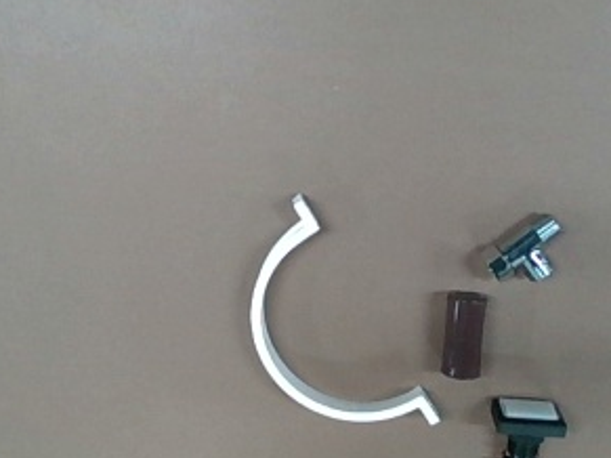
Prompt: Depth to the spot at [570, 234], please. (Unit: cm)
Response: 60.8

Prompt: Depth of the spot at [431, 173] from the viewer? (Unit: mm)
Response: 605

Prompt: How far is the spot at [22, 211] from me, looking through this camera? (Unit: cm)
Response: 62.3

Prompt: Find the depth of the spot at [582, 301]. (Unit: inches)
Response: 24.2

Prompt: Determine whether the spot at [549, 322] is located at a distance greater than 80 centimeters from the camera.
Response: no

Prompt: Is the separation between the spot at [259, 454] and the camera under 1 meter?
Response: yes

